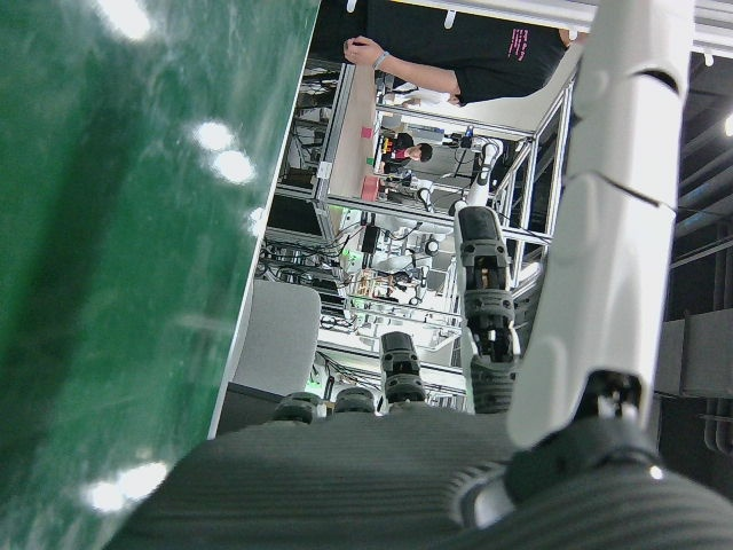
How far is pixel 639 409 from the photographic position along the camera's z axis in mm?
89

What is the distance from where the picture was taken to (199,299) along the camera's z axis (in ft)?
0.70

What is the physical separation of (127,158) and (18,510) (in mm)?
88

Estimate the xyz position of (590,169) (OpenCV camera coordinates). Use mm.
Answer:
(39, -19, 94)

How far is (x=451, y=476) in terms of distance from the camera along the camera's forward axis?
92 mm

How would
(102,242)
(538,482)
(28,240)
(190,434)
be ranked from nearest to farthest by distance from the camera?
(538,482), (28,240), (102,242), (190,434)

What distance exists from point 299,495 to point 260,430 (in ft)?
0.08

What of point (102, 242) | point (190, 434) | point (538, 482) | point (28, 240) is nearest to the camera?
point (538, 482)

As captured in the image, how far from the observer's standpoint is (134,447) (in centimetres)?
17.7

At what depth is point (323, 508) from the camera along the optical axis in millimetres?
88

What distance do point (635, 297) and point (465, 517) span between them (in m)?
0.04

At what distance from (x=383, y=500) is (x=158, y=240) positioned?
0.11 meters

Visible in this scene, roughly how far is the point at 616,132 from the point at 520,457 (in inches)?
2.32

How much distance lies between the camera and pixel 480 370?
200 millimetres

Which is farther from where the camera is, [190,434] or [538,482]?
[190,434]

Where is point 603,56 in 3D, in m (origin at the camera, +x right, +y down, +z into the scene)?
(0.043, -0.041, 0.098)

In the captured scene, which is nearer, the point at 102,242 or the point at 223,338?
the point at 102,242

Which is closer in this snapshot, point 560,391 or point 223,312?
point 560,391

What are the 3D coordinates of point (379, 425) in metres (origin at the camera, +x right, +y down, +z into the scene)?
(0.002, 0.032, 0.114)

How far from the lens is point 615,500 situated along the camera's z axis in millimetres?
75

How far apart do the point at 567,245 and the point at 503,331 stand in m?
0.12

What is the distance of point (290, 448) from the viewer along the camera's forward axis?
102 millimetres

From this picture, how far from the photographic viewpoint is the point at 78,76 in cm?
11.2
